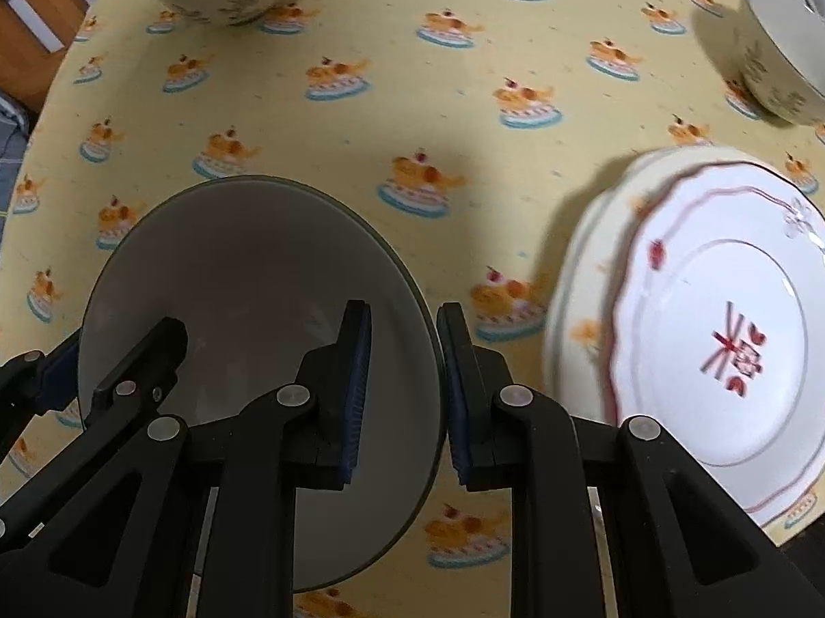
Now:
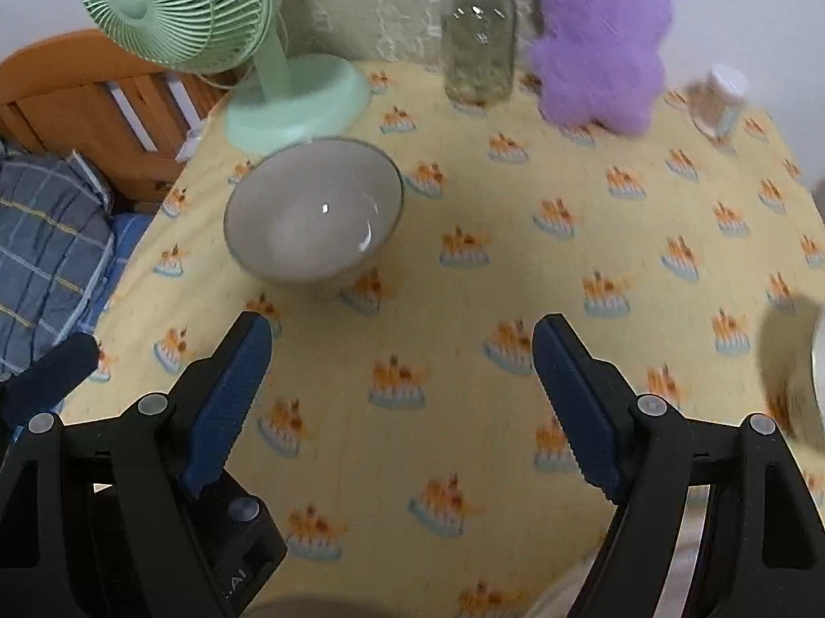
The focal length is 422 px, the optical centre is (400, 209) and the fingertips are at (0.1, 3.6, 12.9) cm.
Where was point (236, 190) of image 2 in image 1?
out of view
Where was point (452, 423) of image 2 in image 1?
[402, 99]
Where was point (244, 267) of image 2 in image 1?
[162, 12]
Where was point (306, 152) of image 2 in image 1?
out of view
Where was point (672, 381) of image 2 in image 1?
[618, 50]
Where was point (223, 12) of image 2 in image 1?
out of view
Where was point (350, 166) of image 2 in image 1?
out of view
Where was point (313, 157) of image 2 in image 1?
out of view
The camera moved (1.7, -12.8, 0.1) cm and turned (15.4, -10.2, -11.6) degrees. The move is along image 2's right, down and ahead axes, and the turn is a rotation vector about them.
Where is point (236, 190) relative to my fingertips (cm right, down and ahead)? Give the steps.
In image 1: out of view, so can't triangulate
Depth by eye ≈ 29.0 cm
Right of the camera ≈ -12.0 cm
Down from the camera ≈ -1.3 cm
Offset = (right, down, depth) - fingertips = (-12.0, -1.3, 29.0) - (0.1, 3.6, 12.9) = (-12.1, -4.9, 16.1) cm
Between the fingers? no
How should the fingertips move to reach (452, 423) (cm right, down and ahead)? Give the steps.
In image 1: (402, 99)
Lens distortion: too large to triangulate
Depth by eye ≈ 24.0 cm
Right of the camera ≈ 3.2 cm
Down from the camera ≈ 13.5 cm
Offset = (right, down, depth) - fingertips = (3.2, 13.5, 24.0) - (0.1, 3.6, 12.9) = (3.1, 9.9, 11.1) cm
Between the fingers? no
